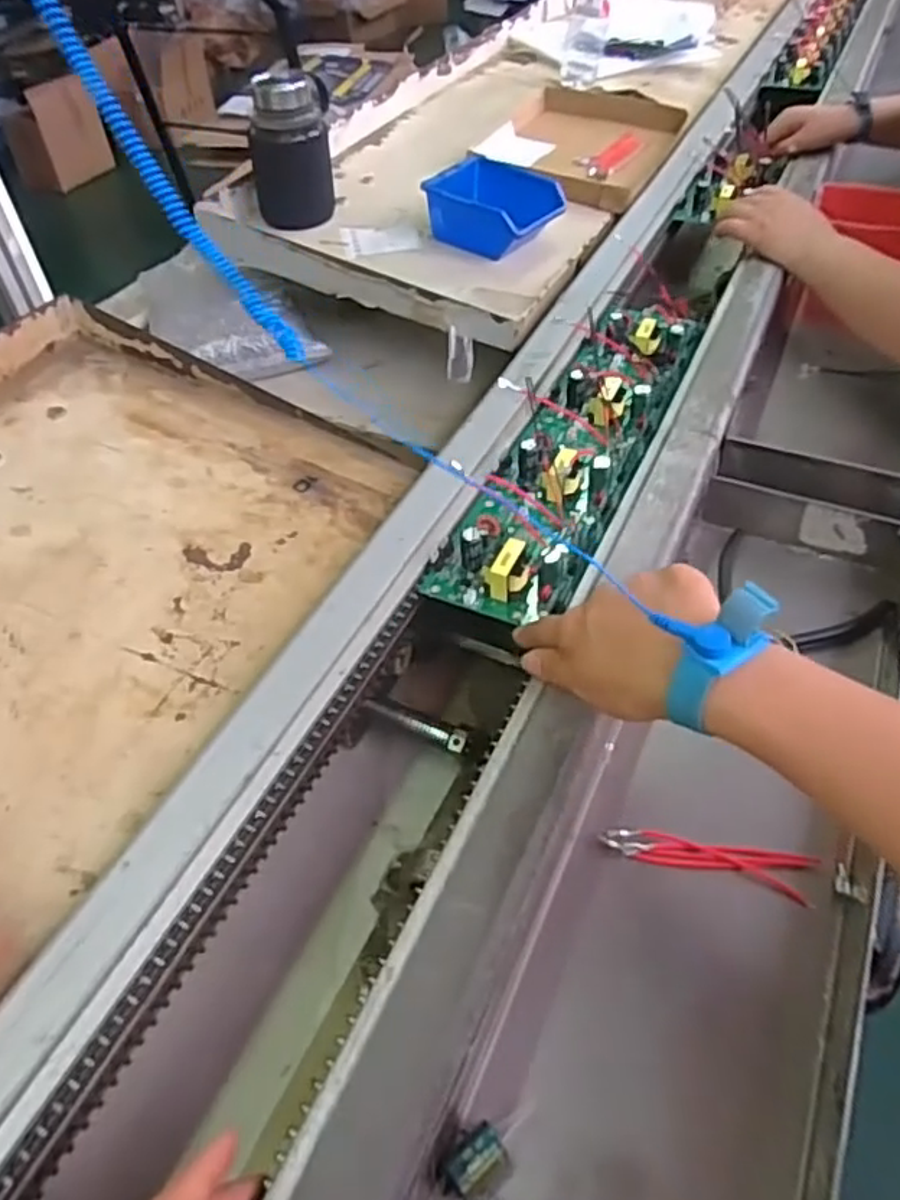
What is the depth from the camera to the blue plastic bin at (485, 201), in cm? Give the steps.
Edges: (426, 205), (566, 205)
True size across the view ≈ 16.0 cm
Size in the image = 566 - 426 = 140 px
Focal length ≈ 800 px
Distance = focal length × true size / size in the image = 800 × 16.0 / 140 = 91.4 cm
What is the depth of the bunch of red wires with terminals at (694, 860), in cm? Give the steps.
Edges: (599, 837), (799, 891)
True size across the view ≈ 12.0 cm
Size in the image = √((799 - 599)² + (891 - 837)²) = 207 px
Distance = focal length × true size / size in the image = 800 × 12.0 / 207 = 46.4 cm
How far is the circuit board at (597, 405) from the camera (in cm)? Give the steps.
Edges: (561, 377), (648, 423)
True size across the view ≈ 8.5 cm
Size in the image = √((648 - 561)² + (423 - 377)²) = 98 px
Distance = focal length × true size / size in the image = 800 × 8.5 / 98 = 69.4 cm
